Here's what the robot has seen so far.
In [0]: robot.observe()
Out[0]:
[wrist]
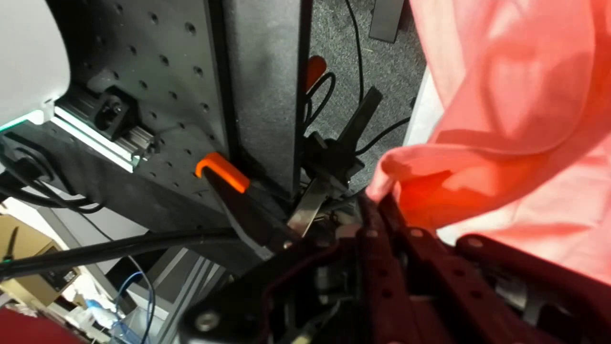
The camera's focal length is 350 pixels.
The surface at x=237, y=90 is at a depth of 21.6 cm.
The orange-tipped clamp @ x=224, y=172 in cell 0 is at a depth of 24.4 cm.
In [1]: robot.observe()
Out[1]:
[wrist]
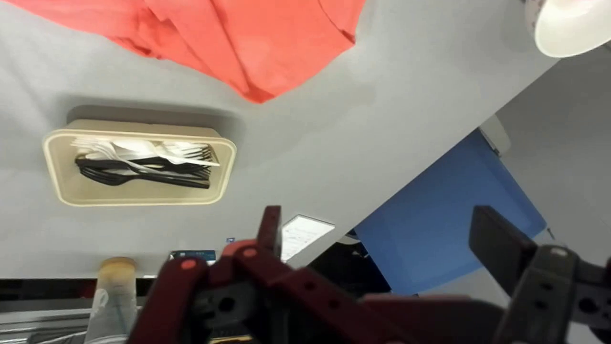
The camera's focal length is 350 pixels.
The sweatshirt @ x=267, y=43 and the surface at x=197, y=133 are 15.2 cm apart.
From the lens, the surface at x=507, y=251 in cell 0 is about 11.4 cm away.
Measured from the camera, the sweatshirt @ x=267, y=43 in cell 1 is 40.9 cm away.
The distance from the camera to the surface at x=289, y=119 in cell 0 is 21.8 cm.
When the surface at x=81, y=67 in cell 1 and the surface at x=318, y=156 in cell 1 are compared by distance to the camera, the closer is the surface at x=81, y=67 in cell 1.
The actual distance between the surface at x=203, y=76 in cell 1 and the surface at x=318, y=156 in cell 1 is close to 26.7 cm.
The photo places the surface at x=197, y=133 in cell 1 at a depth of 46.8 cm.
